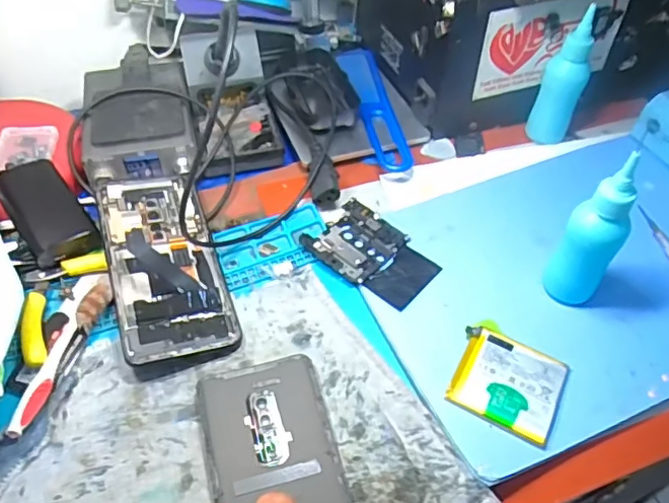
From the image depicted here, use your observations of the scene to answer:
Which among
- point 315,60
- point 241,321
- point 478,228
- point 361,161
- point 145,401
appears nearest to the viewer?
point 145,401

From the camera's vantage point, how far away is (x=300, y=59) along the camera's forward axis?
559 mm

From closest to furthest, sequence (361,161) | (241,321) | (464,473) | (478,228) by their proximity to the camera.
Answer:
(464,473), (241,321), (478,228), (361,161)

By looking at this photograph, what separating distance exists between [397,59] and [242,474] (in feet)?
1.290

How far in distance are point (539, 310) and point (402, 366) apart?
0.108 m

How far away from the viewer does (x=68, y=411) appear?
13.52 inches

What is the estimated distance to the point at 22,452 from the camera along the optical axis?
327mm

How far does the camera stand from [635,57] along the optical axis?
1.697 ft

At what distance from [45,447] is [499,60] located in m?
0.428

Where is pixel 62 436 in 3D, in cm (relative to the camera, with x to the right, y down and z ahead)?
(-15.9, 10.8, 33.4)

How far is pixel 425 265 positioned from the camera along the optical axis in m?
0.418

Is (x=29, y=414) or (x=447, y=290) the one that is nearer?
(x=29, y=414)

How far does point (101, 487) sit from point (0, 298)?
0.415 ft

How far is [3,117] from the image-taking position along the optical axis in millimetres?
496

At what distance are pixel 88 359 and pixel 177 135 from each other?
192 millimetres

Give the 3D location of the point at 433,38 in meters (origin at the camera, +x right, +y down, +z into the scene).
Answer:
(0.080, -0.174, 0.466)

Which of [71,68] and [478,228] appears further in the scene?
[71,68]

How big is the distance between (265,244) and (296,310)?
0.062 m

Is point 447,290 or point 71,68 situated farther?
point 71,68

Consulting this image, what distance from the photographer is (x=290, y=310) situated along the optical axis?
393mm

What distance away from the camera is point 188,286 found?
1.236 ft

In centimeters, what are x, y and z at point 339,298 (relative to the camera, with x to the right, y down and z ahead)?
(0.3, 3.3, 39.7)

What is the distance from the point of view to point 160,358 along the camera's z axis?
351 mm
